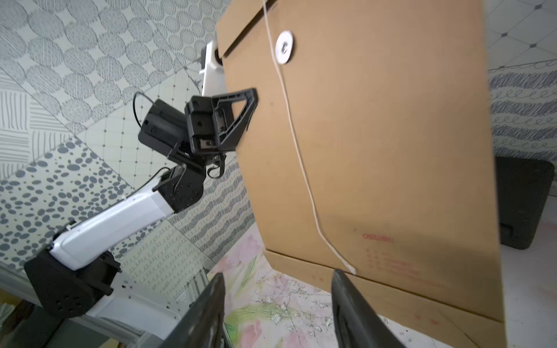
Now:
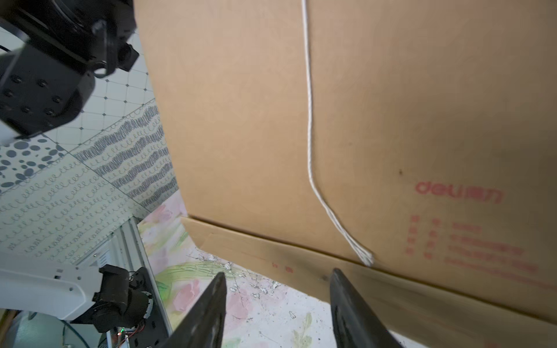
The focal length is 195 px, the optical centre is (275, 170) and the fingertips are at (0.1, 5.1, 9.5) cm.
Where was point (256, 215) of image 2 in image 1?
[299, 248]
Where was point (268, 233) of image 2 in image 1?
[306, 258]
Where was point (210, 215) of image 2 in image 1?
[277, 249]
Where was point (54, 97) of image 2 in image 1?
[193, 190]
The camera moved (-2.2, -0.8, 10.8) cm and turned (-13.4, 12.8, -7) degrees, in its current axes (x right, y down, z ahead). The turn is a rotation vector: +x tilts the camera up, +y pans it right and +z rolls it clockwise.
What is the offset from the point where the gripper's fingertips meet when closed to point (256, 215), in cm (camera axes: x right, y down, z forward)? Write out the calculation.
In image 1: (299, 248)
Lens distortion: small, but non-square pixels can throw off triangulation
Depth by eye ~ 12.6 cm
Right of the camera ~ -1.3 cm
Down from the camera ~ 2.7 cm
From the fingertips = (right, down, depth) - fingertips = (-1.3, 2.7, 12.6) - (0.1, 5.1, 9.5) = (-1.4, -2.4, 3.1) cm
If I closed now, would that point be between the fingertips? no
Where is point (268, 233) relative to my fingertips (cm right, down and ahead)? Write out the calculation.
In image 1: (306, 258)
Lens distortion: small, but non-square pixels can throw off triangulation
Depth by eye ~ 12.6 cm
Right of the camera ~ -0.5 cm
Down from the camera ~ 3.8 cm
From the fingertips = (right, down, depth) - fingertips = (-0.5, 3.8, 12.6) - (0.1, 5.1, 9.5) = (-0.6, -1.3, 3.1) cm
If I closed now, would that point be between the fingertips? no
